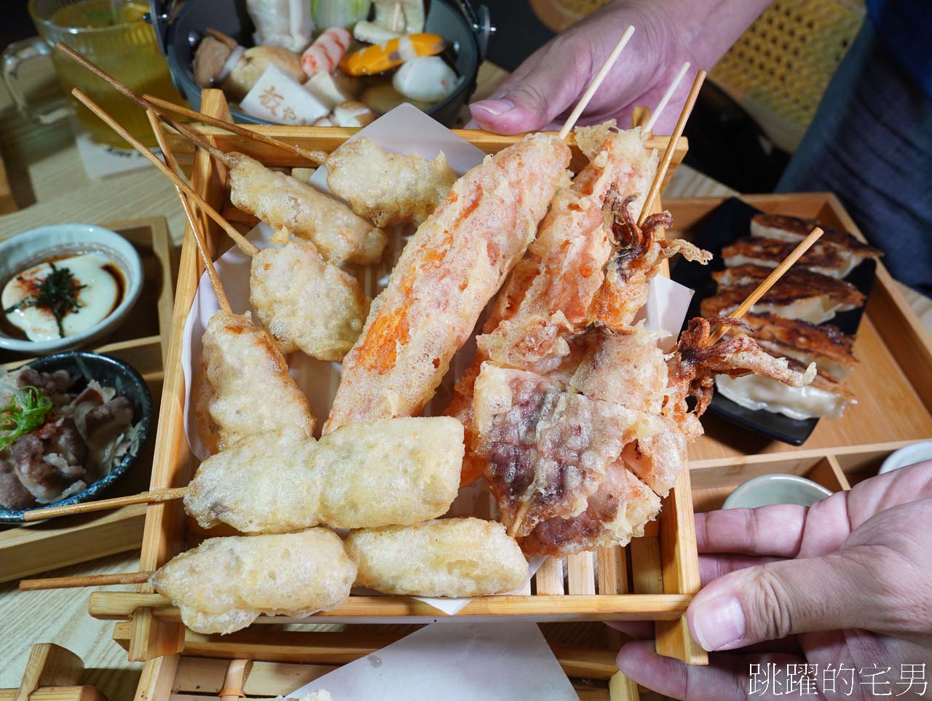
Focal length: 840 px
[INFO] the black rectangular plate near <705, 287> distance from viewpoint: 52.5 centimetres
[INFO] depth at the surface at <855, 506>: 41.2 centimetres
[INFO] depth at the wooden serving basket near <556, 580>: 34.3 centimetres
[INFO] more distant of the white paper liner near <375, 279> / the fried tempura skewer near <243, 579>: The white paper liner
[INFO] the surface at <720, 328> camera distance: 35.3 centimetres
